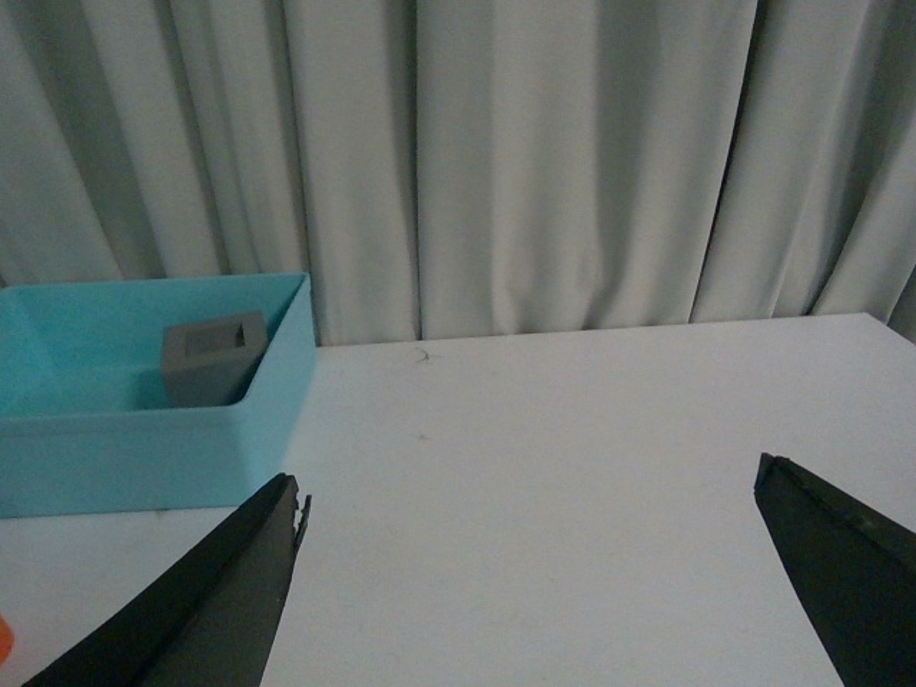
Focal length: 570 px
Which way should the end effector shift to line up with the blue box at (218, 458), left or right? The answer is left.
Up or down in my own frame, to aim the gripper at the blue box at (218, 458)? Go down.
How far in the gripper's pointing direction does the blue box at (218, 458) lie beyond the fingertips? 252mm or so.
